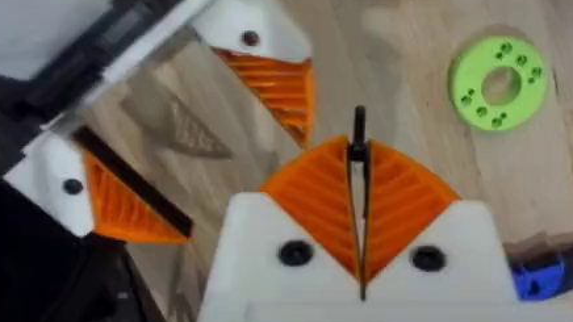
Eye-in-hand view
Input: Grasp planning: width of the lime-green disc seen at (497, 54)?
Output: 8.9 centimetres
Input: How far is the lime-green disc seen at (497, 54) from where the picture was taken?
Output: 43.1 centimetres
